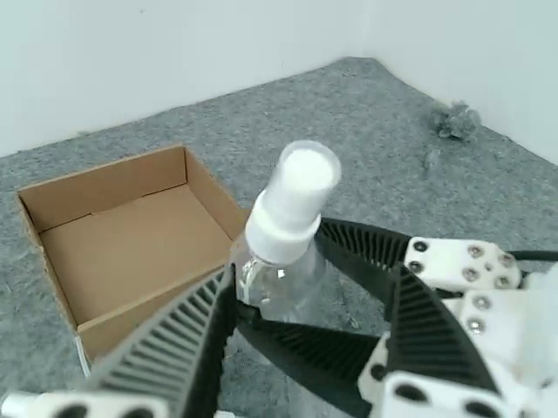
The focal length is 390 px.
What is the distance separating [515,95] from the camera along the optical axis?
23.69 inches

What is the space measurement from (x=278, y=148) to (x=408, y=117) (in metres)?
0.250

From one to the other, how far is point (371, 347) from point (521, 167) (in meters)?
0.562

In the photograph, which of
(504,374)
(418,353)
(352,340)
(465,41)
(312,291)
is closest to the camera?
(418,353)

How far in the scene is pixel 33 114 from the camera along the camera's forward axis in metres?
0.437

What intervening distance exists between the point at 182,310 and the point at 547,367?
0.101 metres

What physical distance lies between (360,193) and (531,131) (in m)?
0.327

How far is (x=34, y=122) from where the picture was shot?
442 millimetres

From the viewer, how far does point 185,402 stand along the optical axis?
74mm

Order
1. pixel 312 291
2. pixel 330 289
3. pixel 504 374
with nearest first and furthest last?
pixel 504 374, pixel 312 291, pixel 330 289

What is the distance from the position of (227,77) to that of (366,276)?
503 millimetres

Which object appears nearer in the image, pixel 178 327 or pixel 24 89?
pixel 178 327

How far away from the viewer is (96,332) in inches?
10.29

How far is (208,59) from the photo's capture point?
0.551 metres

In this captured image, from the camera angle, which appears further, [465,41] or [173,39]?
[465,41]

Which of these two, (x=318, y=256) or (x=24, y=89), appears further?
(x=24, y=89)

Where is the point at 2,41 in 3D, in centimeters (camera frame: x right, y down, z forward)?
(-26.5, -16.3, 37.5)

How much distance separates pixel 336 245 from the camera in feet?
0.564

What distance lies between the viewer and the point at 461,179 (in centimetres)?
53.4

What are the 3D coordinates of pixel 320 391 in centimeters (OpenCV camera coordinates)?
(1.4, 5.8, 12.7)

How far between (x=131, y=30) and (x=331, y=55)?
1.300 feet

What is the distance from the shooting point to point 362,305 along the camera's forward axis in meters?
0.359

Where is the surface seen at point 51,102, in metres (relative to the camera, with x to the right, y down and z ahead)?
(-0.254, -0.122, 0.442)
